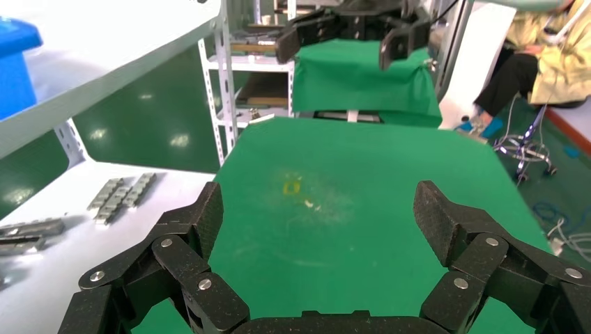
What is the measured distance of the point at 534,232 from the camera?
0.570 metres

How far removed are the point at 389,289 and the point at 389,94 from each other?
134.6cm

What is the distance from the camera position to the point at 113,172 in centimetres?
89.6

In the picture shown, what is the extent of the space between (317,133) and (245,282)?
483 mm

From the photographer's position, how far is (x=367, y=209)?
24.08 inches

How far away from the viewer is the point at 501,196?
65.3 centimetres

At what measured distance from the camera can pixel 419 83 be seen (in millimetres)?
1534

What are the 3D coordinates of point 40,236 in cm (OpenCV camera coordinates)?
(-57.2, 14.7, 67.3)

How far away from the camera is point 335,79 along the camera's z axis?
1.595 m

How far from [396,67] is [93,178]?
1.386 m

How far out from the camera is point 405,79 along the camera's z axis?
5.105 ft

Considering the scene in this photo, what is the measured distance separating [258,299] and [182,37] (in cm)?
41.3

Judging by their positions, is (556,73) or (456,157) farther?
(556,73)

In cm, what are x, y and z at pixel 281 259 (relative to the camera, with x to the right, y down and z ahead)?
(-2.4, 15.0, 51.0)

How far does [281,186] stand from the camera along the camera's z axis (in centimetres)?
66.1

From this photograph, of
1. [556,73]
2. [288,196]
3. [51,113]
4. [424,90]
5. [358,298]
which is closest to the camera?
[51,113]

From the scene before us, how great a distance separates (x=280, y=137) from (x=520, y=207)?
22.55 inches

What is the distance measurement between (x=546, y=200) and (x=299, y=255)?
8.924 ft

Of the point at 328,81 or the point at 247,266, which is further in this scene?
the point at 328,81

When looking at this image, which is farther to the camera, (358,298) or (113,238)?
(113,238)

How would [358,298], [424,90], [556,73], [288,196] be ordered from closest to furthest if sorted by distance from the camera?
[358,298], [288,196], [424,90], [556,73]

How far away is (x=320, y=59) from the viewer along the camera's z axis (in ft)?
5.011

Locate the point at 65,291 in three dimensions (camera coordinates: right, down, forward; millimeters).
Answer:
(-445, 233, 580)
